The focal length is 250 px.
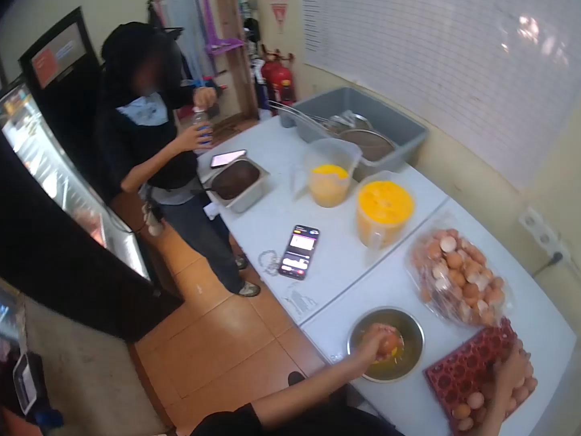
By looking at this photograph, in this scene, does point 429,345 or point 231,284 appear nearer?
point 429,345

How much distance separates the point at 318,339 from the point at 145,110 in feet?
2.917

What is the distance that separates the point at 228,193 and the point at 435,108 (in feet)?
2.532

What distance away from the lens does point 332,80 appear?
102.9cm

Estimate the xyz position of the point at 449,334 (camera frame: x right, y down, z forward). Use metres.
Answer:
(0.407, 0.308, 0.496)

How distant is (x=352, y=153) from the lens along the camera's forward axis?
68.0 centimetres

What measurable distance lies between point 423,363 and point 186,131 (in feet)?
3.184

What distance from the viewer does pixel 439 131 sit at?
2.372 feet

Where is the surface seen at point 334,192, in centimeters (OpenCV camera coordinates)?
(13.4, -7.7, 74.4)

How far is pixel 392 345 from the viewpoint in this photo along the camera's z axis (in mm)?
428

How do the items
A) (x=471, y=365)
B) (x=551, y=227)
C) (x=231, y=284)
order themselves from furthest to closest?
(x=231, y=284) → (x=551, y=227) → (x=471, y=365)

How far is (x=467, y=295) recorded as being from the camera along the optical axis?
472 mm

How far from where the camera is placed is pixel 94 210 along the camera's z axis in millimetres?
1122

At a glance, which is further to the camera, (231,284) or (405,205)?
(231,284)

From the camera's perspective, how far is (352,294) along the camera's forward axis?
616mm

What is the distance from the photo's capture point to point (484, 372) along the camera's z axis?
0.369m

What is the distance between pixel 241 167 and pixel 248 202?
5.16 inches

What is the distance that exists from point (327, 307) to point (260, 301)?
98.1cm

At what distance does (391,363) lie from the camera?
1.545 ft

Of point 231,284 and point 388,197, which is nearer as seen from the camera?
point 388,197

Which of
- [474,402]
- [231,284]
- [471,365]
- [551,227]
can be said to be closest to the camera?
[474,402]

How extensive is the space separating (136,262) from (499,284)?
178.4 centimetres

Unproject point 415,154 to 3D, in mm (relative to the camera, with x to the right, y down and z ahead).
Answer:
(483, -255, 862)
